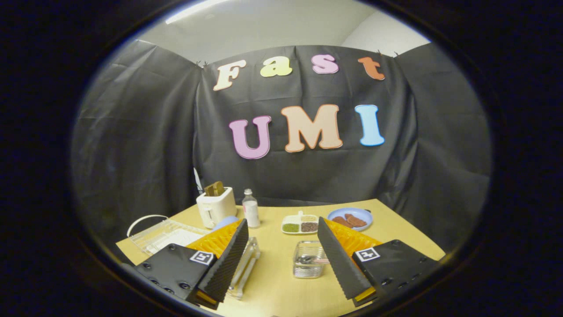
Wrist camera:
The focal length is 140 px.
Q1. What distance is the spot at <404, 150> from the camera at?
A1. The spot at <404, 150> sits about 71.9 cm away.

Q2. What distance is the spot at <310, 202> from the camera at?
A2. The spot at <310, 202> sits about 92.1 cm away.

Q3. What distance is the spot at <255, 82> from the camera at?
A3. The spot at <255, 82> sits about 86.6 cm away.

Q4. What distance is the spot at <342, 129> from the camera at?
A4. The spot at <342, 129> sits about 82.9 cm away.

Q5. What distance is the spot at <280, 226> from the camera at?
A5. The spot at <280, 226> sits about 56.4 cm away.

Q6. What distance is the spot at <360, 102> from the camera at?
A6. The spot at <360, 102> sits about 78.0 cm away.

